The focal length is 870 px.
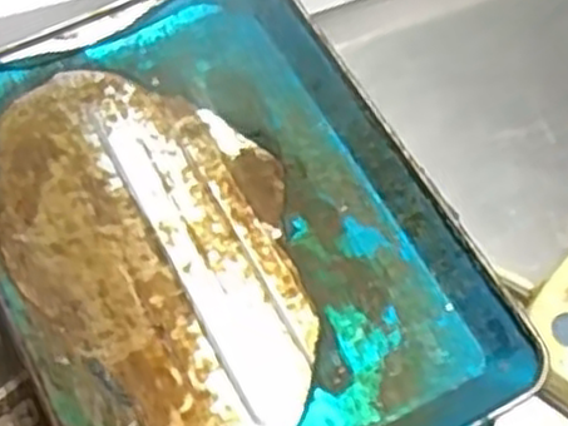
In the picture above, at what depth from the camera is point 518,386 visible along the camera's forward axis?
44.3cm

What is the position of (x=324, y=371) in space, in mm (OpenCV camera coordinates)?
(20, 83, 453)

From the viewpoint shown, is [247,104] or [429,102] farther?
[429,102]

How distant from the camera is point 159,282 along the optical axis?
469 millimetres

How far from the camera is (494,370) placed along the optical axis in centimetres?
45.6

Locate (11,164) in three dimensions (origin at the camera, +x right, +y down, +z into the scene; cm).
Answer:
(-15.8, -2.8, 49.6)

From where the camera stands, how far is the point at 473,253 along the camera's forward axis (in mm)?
476

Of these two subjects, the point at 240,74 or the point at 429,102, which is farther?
the point at 429,102

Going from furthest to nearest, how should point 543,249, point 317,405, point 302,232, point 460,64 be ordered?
point 460,64 > point 543,249 > point 302,232 > point 317,405

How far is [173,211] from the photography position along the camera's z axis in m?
0.493

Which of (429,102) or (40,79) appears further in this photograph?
(429,102)

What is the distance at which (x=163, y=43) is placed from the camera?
1.785 feet

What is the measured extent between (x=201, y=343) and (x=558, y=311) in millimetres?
232

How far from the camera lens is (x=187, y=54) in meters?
0.542

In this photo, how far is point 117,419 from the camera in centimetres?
43.3

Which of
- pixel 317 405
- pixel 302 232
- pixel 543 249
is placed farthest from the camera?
pixel 543 249

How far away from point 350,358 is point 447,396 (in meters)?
0.052

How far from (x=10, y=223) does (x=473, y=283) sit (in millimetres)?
257

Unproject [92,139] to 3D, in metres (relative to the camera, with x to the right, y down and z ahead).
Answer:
(-0.113, -0.043, 0.508)

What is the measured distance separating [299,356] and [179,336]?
0.064 m

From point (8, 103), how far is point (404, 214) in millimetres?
245

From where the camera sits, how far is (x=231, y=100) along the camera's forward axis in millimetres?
526

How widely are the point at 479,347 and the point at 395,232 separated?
0.077 m
